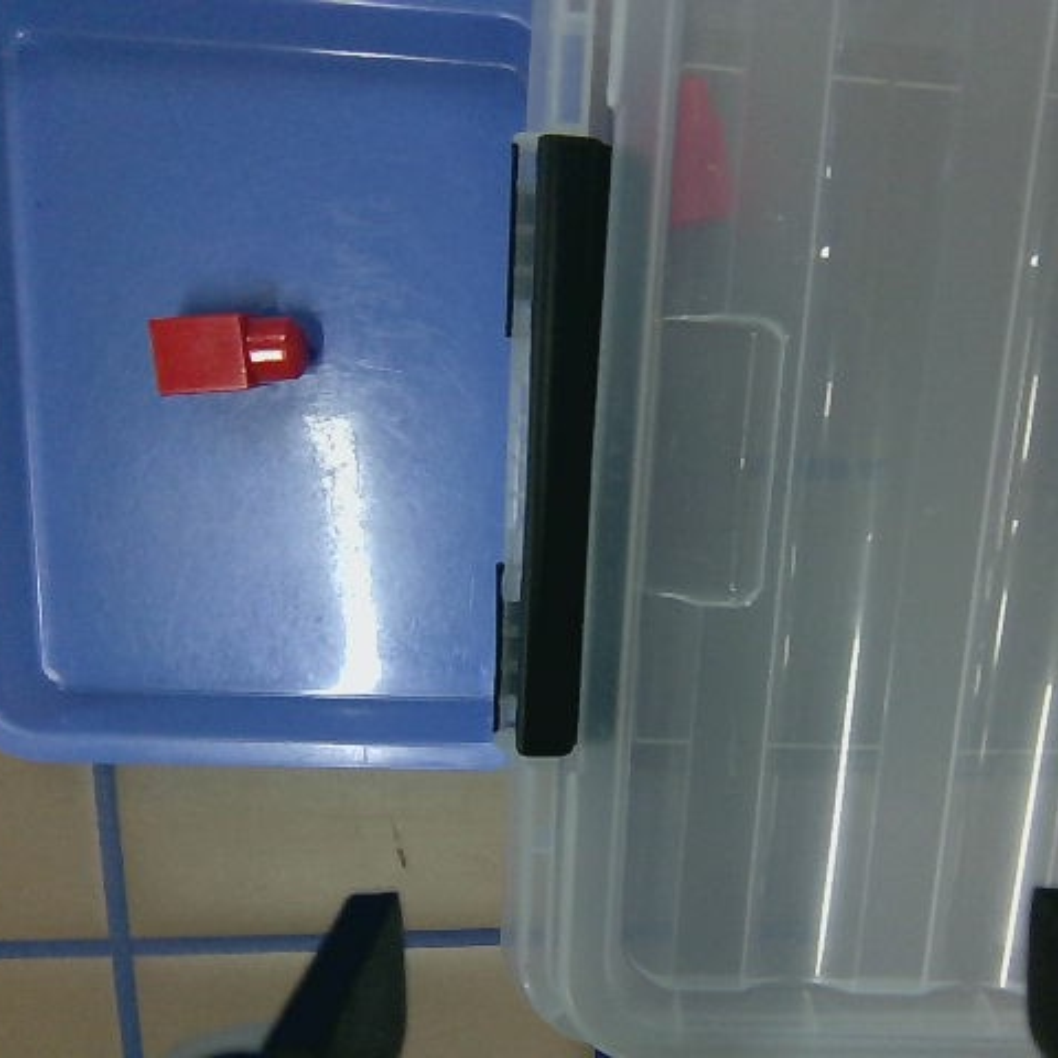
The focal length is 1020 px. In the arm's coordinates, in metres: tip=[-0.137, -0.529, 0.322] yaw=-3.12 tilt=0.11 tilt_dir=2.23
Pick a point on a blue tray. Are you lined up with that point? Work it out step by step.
Blue tray: pixel (223, 578)
Going straight down, the gripper lands at: (648, 622)
Gap right in the image ≈ -0.183 m
Gap up in the image ≈ -0.022 m (as if seen from straight overhead; perspective puts the point's pixel above the landing spot)
Image right, in the arm's axes = (cos(yaw), sin(yaw)) = (cos(-3.12), sin(-3.12)) = (-1.000, -0.022)
Image up, in the arm's axes = (-sin(yaw), cos(yaw)) = (0.022, -1.000)
Move = gap right × image right + gap up × image up = -0.183 × (-1.000, -0.022) + (-0.022) × (0.022, -1.000) = (0.183, 0.026) m
Target = tip + move = (-0.137, -0.529) + (0.183, 0.026) = (0.046, -0.503) m
Distance to move = √(0.183² + 0.026²) = 0.185 m
Lined up (within 0.02 m)? 0.185 ≥ 0.02, so no
